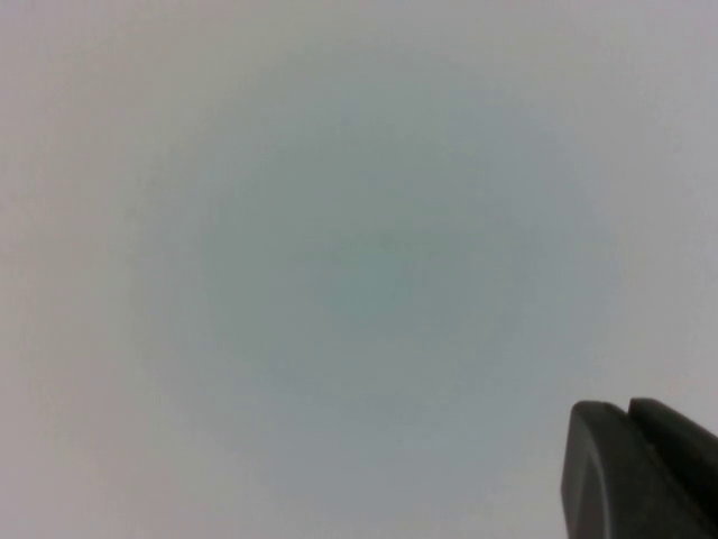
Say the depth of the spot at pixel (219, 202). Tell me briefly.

Close to 32.2 centimetres.

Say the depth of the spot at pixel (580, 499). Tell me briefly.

Close to 10.4 centimetres.

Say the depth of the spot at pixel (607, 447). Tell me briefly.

Close to 9.3 centimetres.

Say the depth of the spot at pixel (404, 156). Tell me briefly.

Close to 31.6 centimetres.

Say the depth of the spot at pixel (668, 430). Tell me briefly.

Close to 9.8 centimetres.

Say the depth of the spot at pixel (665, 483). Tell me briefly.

Close to 8.4 centimetres.

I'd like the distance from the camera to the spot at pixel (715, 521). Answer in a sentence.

That's 7.9 centimetres.

